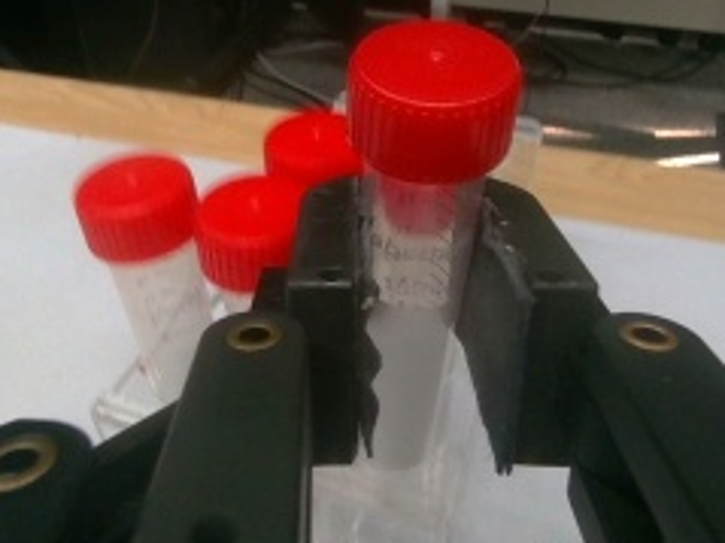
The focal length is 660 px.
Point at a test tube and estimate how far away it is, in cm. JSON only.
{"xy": [138, 192], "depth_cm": 11.3}
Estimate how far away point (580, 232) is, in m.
0.300
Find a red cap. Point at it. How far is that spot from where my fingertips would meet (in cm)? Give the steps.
Where the fingertips would meet: at (399, 237), depth ≈ 11.2 cm
Red cap: at (435, 74), depth ≈ 6.4 cm
Forward = object depth - fingertip depth = 6.4 - 11.2 = -4.8 cm
Right of the fingertips ≈ 0.0 cm
Down from the fingertips ≈ -1.9 cm
Total distance = √(forward² + right² + down²) = √((-4.8)² + 0.0² + (-1.9)²) = 5.2 cm
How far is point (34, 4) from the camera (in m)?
1.484
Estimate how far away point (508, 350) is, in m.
0.078
